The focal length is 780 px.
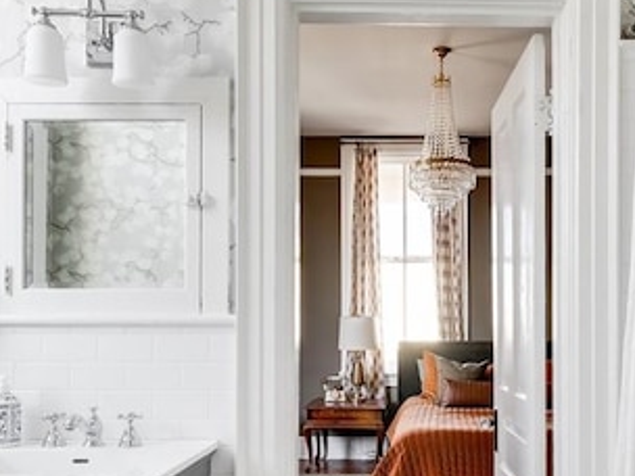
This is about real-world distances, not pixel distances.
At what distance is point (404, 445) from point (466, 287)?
2630 mm

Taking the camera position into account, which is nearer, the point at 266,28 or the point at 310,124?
the point at 266,28

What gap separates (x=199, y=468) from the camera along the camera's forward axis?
2056mm

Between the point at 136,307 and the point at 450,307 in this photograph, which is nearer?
the point at 136,307

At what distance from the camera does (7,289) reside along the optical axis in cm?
226

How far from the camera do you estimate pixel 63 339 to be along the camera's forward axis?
2236 mm

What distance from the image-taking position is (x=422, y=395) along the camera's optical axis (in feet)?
19.5

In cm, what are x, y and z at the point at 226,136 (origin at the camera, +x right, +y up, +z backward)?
(-24, 27, -221)

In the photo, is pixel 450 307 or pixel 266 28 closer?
pixel 266 28

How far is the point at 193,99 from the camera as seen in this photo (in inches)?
88.0

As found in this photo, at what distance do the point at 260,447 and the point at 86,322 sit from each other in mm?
593

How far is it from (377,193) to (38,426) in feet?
15.8

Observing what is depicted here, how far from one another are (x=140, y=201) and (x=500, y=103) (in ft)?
4.52

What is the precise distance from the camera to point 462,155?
4996 mm

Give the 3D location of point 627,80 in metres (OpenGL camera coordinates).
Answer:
(0.83, 0.42, -2.05)

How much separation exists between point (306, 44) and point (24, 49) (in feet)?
8.34

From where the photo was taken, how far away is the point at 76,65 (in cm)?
231

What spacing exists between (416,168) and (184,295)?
3.12m

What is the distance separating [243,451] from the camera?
2057mm

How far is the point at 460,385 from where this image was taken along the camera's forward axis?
17.6 feet

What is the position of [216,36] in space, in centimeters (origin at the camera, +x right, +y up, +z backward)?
(-27, 54, -225)
